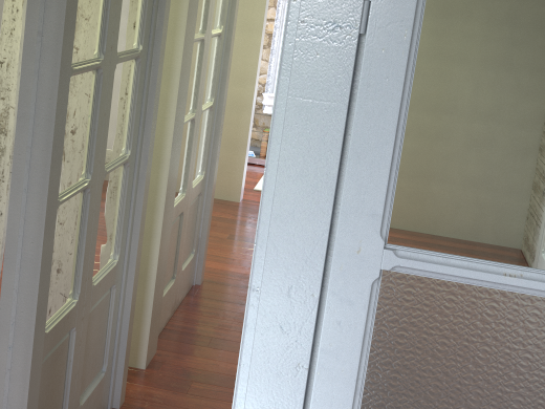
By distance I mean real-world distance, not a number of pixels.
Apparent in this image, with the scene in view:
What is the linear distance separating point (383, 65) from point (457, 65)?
0.37 ft

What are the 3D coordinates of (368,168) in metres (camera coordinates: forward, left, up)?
(1.44, -0.15, 0.06)

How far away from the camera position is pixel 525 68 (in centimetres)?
139

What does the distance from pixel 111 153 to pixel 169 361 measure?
3.66ft

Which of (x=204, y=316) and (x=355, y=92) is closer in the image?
(x=355, y=92)

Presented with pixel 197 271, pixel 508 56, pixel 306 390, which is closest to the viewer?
pixel 508 56

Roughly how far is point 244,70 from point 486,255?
21.4 ft

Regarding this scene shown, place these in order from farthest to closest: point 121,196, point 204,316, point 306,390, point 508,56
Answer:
1. point 204,316
2. point 121,196
3. point 306,390
4. point 508,56

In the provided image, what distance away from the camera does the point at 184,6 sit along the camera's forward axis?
4.24 metres

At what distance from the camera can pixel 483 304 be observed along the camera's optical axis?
1.48 meters

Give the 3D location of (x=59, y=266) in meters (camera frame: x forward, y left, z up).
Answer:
(4.65, 1.06, -0.31)

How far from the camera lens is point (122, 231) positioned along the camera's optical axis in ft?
12.9

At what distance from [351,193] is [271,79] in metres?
8.44

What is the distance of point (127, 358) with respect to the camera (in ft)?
13.9

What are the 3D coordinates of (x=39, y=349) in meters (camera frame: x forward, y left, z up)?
(2.97, 0.74, -0.46)

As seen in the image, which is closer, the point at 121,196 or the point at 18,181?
the point at 18,181

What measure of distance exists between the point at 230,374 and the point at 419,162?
3470 mm

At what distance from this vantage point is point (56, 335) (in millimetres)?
3258

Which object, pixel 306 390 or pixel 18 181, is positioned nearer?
pixel 306 390

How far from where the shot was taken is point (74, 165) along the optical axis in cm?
452

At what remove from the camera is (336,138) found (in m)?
1.42

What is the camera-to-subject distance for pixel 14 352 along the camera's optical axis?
2.92 meters

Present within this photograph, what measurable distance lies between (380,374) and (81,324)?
7.28 ft
